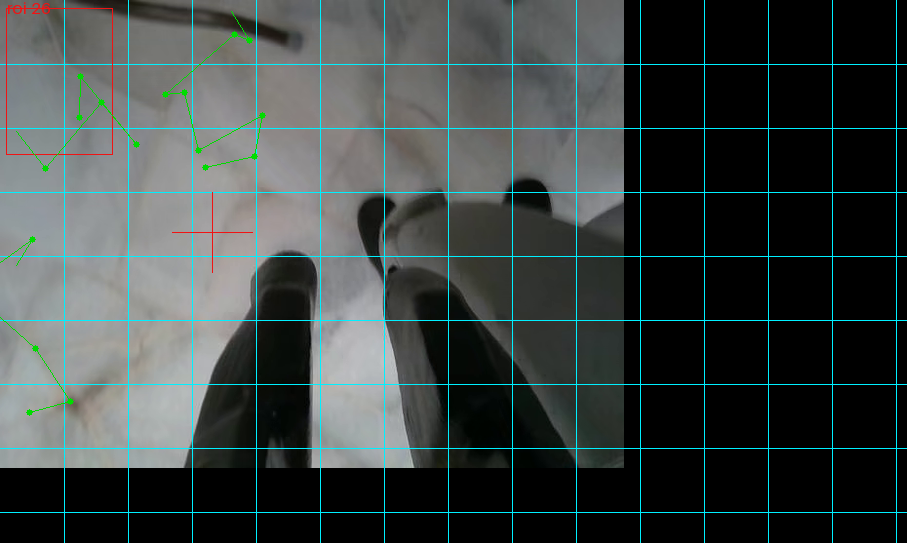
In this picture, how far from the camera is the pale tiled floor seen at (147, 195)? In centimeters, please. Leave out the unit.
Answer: 63.8
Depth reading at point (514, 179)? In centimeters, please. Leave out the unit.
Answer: 61.0
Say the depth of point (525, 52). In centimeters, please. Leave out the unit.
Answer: 58.3
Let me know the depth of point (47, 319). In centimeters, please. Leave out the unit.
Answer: 67.6
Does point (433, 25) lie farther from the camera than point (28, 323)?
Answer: no
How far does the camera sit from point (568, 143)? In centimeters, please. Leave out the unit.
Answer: 60.0
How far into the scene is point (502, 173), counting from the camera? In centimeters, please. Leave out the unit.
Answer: 60.9
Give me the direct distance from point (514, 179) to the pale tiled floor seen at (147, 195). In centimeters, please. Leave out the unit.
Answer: 57.6
